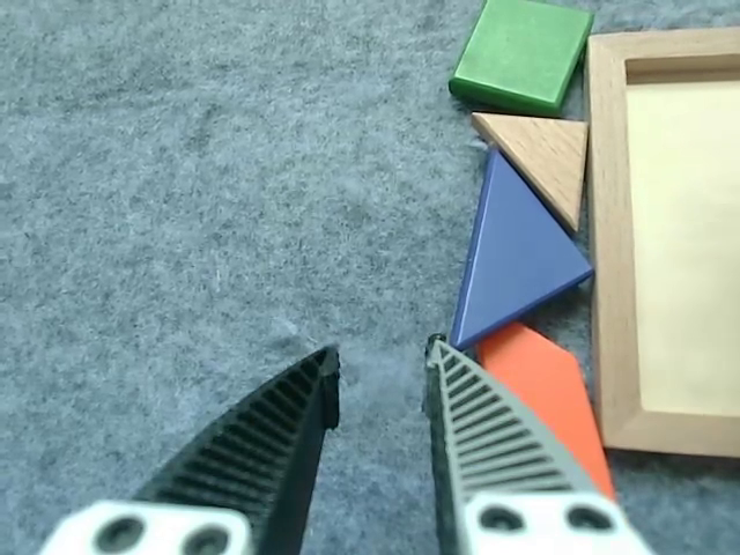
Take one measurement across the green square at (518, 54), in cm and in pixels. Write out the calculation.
Real span ≈ 3.4 cm
Edge pixels: (470, 37), (572, 73)
Span in pixels = sqrt((572 - 470)^2 + (73 - 37)^2) = 108 px
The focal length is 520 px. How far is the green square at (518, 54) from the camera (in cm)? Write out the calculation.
Distance = focal length * real span / span in pixels = 520 * 3.4 / 108 = 16.4 cm
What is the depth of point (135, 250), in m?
0.183
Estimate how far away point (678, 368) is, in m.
0.138
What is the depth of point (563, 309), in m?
0.150
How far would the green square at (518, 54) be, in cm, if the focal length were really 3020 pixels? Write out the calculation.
Distance = focal length * real span / span in pixels = 3020 * 3.4 / 108 = 95.1 cm
